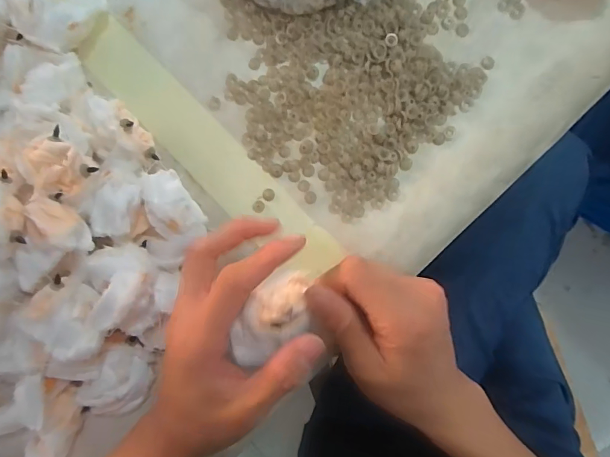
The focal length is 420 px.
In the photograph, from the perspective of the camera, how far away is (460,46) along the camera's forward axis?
1.046 feet

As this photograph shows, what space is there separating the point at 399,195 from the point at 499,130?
0.272ft

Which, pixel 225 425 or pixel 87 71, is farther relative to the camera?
pixel 87 71

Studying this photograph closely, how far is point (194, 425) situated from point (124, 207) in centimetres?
15.1

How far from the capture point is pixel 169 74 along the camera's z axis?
0.323 m

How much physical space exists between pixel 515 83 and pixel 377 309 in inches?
7.92

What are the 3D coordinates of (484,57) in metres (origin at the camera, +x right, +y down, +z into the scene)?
(0.126, -0.121, 0.319)

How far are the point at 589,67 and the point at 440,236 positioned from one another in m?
0.152

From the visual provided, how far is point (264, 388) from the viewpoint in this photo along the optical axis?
0.742 ft

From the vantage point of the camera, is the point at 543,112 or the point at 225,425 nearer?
the point at 225,425

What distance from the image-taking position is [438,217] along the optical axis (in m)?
0.315

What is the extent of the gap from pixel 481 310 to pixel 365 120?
22.5 centimetres

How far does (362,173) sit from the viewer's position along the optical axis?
1.030ft

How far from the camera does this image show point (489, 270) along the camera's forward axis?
1.340 feet

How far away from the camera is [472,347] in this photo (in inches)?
16.29

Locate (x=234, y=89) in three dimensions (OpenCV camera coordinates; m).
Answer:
(-0.055, -0.105, 0.320)

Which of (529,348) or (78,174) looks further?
(529,348)

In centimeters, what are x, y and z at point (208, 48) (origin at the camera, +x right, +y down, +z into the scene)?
(-7.5, -13.7, 32.1)

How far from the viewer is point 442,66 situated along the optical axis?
31.6 centimetres

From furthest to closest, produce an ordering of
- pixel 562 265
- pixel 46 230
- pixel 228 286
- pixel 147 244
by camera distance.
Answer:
pixel 562 265 → pixel 147 244 → pixel 46 230 → pixel 228 286

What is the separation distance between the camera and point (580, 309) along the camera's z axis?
1.029m

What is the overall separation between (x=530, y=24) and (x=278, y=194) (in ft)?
0.700

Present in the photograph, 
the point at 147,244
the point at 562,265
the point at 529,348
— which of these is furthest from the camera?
the point at 562,265
